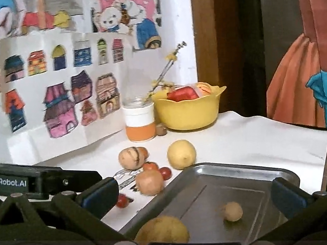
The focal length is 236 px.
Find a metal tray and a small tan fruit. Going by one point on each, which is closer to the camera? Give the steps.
Metal tray: at (258, 189), depth ≈ 35.3 cm
Small tan fruit: at (233, 211), depth ≈ 28.7 cm
Depths: 28.7 < 35.3
Closer: small tan fruit
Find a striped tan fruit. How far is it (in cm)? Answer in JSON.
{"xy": [132, 158], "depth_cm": 43.5}
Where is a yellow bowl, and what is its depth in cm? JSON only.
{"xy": [189, 109], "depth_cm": 58.0}
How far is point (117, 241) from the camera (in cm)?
5.7
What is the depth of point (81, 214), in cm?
7.2
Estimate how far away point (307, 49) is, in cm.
73.5
